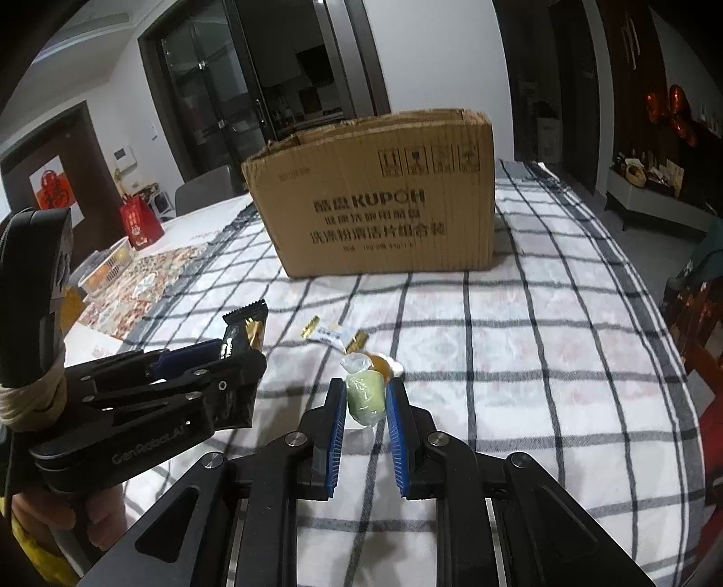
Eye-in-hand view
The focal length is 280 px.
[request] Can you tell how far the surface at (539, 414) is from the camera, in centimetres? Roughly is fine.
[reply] 15 centimetres
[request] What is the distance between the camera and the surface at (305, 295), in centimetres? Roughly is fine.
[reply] 30 centimetres
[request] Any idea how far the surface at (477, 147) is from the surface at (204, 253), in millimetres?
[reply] 513 millimetres
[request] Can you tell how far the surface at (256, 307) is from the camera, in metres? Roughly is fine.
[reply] 0.19 metres
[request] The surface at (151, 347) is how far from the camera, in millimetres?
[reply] 304 millimetres
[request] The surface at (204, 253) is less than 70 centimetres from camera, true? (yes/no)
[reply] Yes
